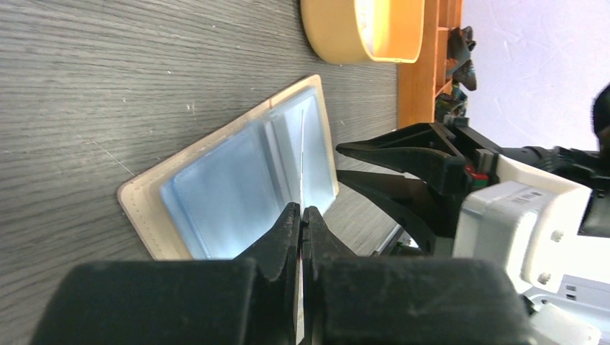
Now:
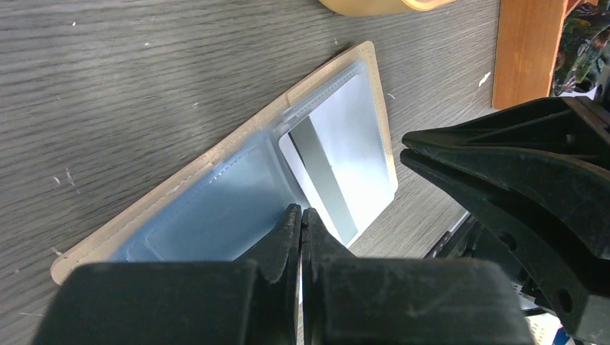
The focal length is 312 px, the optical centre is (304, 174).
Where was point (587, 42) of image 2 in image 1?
[448, 113]
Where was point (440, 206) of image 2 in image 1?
[371, 224]
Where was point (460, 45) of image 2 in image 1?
[377, 104]
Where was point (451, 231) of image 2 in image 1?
[378, 251]
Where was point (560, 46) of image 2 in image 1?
[435, 115]
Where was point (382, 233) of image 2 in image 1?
[335, 229]
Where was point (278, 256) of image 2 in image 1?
on the gripper
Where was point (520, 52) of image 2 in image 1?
[412, 117]
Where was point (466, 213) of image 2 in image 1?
[387, 239]
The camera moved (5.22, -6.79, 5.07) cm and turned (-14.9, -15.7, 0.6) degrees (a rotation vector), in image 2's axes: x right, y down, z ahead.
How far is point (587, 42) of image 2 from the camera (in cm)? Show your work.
In image 1: (448, 113)
Lens distortion: small
Without the rotation = (448, 113) rotated by (14.9, 15.7, -0.6) degrees = (594, -5)
Shift in y = -5 − 42 = -47 px
Pixels from centre = -5 − 174 = -179 px
Depth = (focal length × move down − pixels from centre × move ahead) ÷ shift = (312 × (-6.79) − (-179) × 5.07) ÷ (-47) = (-2118.48 − (-907.53)) ÷ (-47) = -1210.95 ÷ (-47) = 25.8 cm
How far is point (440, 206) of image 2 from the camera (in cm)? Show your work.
In image 1: (371, 224)
Lens distortion: small
Without the rotation = (371, 224) rotated by (14.9, 15.7, -0.6) degrees = (468, 141)
Shift in y = 141 − 206 = -65 px
Pixels from centre = 141 − 174 = -33 px
Depth = (focal length × move down − pixels from centre × move ahead) ÷ shift = (312 × (-6.79) − (-33) × 5.07) ÷ (-65) = (-2118.48 − (-167.31)) ÷ (-65) = -1951.17 ÷ (-65) = 30.0 cm
